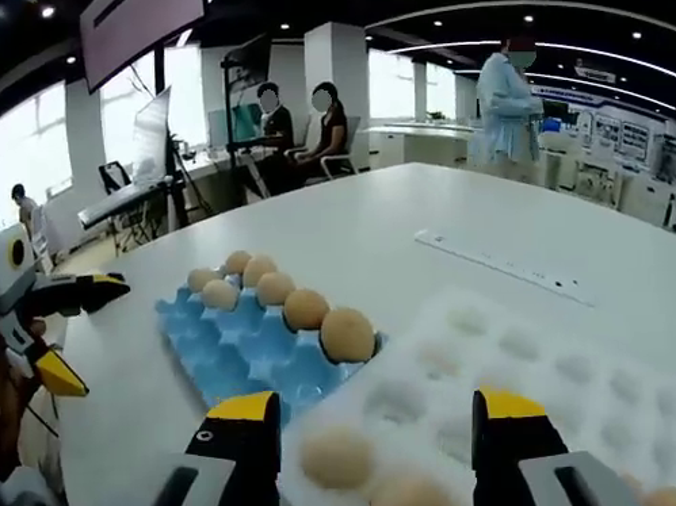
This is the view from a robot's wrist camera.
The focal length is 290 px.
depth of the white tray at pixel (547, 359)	171 mm
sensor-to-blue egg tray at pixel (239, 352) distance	218 mm
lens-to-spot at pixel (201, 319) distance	254 mm
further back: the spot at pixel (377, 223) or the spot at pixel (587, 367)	The spot at pixel (377, 223)
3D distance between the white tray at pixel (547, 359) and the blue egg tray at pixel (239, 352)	253 mm
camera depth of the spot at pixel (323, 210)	627 mm
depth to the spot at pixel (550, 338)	189 mm
